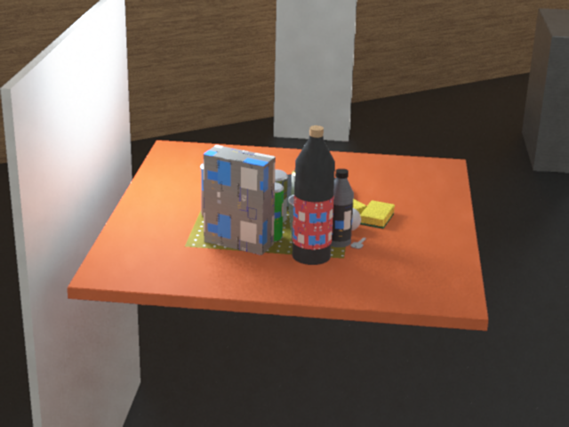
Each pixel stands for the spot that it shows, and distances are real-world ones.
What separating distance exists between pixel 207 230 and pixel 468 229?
2.083ft

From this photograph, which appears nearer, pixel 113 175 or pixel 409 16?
pixel 113 175

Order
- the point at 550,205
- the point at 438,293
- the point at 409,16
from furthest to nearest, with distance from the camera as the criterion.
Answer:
the point at 409,16
the point at 550,205
the point at 438,293

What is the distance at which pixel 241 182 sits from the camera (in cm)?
228.5

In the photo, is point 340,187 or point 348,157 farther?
point 348,157

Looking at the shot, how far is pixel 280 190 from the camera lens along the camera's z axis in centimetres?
234.7

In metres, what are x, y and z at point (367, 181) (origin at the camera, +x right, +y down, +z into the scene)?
(0.222, -0.084, 2.736)

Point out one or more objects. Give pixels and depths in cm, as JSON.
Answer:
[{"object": "bottle", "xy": [342, 210], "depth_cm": 234.3}, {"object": "box", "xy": [238, 199], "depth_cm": 230.6}]

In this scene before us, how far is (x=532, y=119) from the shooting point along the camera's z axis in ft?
17.005

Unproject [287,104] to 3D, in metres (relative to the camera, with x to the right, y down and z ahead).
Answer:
(0.016, -0.564, 5.308)

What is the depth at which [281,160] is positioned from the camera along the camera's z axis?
2856mm

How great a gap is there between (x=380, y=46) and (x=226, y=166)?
3.746m

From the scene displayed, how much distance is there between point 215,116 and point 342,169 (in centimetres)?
322.0

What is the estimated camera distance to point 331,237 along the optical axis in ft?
7.574

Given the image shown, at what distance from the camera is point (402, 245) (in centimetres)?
240.4

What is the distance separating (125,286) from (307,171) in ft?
1.509

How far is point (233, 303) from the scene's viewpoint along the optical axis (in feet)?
7.082

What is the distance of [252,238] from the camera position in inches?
91.80
